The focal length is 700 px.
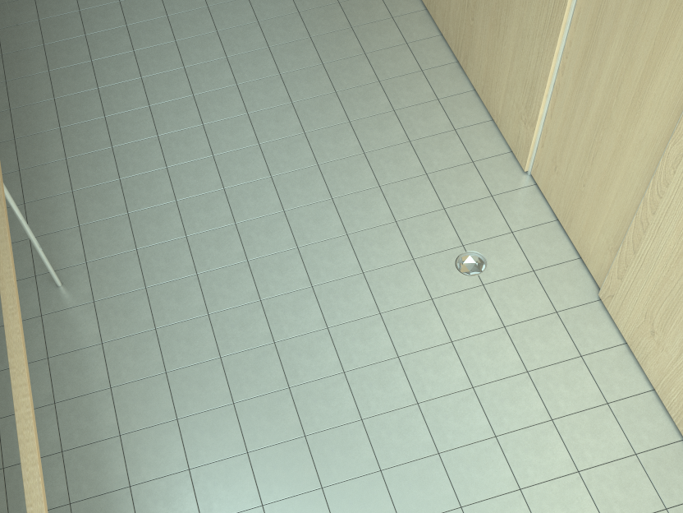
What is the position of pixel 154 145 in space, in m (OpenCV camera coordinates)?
(-1.29, -0.72, 5.22)

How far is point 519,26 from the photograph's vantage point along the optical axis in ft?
15.4

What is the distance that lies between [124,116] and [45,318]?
177 cm

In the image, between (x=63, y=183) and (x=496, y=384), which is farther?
(x=63, y=183)

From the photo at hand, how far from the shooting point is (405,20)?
602cm

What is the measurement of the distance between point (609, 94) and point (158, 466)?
2.97 m

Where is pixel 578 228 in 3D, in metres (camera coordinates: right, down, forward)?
(1.40, -0.15, 4.40)

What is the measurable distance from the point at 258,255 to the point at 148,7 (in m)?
2.73

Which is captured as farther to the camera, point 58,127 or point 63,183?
point 58,127

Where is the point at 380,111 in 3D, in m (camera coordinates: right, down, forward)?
(0.27, -0.95, 5.36)

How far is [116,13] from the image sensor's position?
6232mm

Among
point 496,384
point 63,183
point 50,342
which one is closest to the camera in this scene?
point 496,384

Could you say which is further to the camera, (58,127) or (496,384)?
(58,127)

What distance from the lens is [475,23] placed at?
207 inches

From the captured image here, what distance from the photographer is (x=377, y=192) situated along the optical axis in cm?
485

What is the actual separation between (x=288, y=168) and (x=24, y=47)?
2.49 m

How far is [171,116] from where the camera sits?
17.8ft

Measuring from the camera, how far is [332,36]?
19.5 ft

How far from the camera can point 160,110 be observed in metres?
5.46

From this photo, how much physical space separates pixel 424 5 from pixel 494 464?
388cm

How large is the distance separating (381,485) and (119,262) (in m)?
2.22

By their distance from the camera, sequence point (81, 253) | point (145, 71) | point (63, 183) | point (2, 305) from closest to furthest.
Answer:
1. point (2, 305)
2. point (81, 253)
3. point (63, 183)
4. point (145, 71)

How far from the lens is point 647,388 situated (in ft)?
12.5
